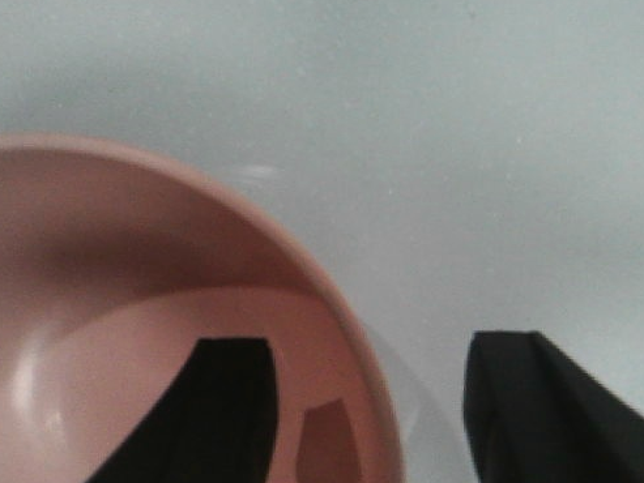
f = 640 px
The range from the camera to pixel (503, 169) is 16.4 cm.
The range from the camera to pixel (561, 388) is 9.1 cm.
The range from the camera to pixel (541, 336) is 10.9 cm.
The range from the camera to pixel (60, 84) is 18.5 cm.
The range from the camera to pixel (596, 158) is 16.0 cm.
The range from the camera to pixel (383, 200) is 17.1 cm.
